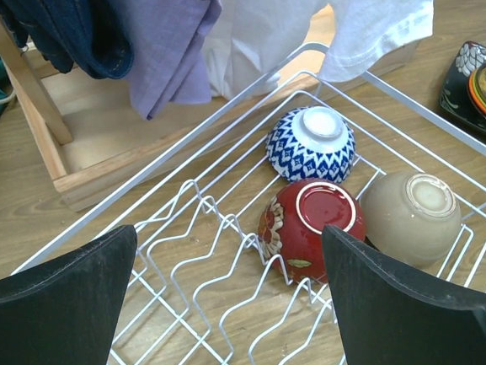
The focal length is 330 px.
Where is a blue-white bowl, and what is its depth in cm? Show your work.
Location: (310, 143)
Endpoints: (266, 142), (354, 145)
Size in the image = √((354 − 266)² + (145 − 142)²) = 88 px
Real size ≈ 10.6 cm
Distance = focal length × real size / size in the image = 330 × 10.6 / 88 = 39.8 cm
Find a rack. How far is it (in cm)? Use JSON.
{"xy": [210, 319], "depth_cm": 34.1}
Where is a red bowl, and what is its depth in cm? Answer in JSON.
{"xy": [310, 204], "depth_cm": 31.7}
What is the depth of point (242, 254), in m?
0.377
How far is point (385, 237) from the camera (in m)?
0.352
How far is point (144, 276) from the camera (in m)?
0.355
